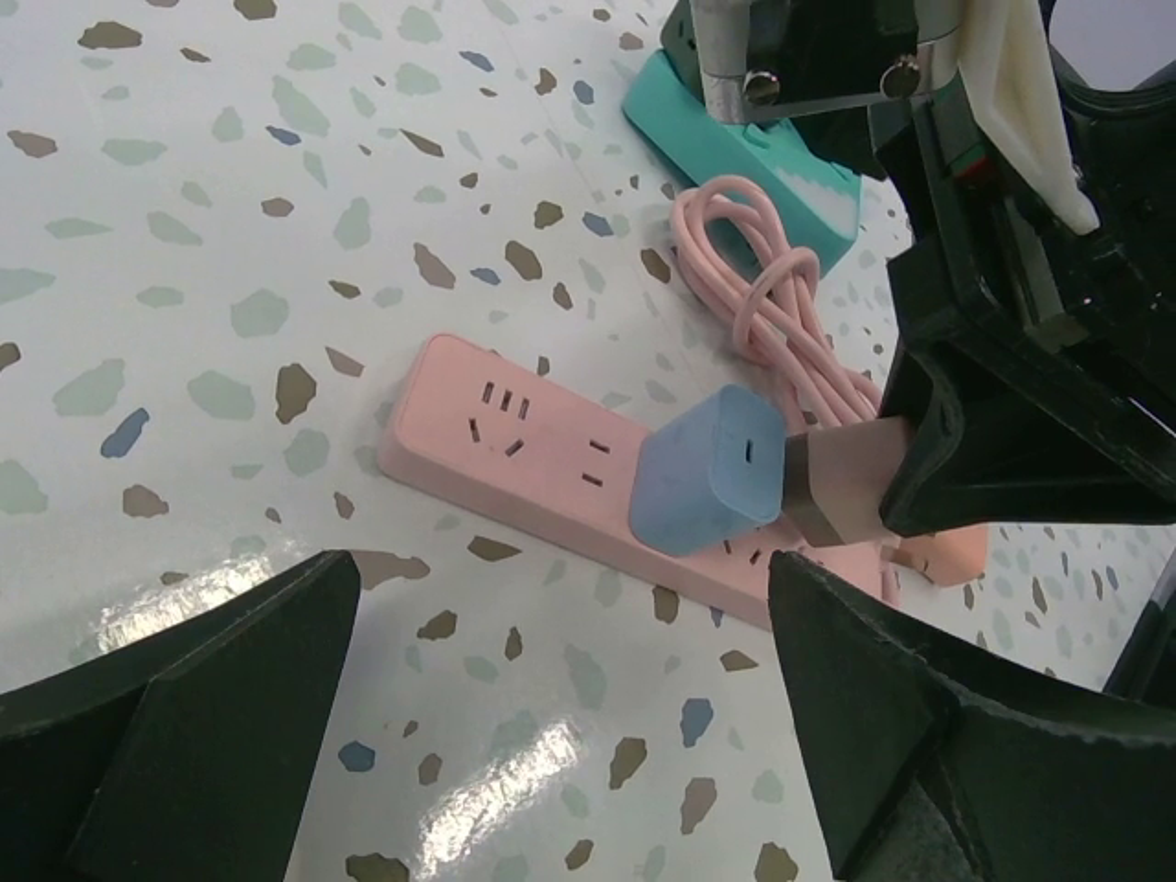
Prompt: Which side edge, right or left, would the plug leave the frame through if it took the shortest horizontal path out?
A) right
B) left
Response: A

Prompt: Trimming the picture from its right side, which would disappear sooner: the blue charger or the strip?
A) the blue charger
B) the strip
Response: A

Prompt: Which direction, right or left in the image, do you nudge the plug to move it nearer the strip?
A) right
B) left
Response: B

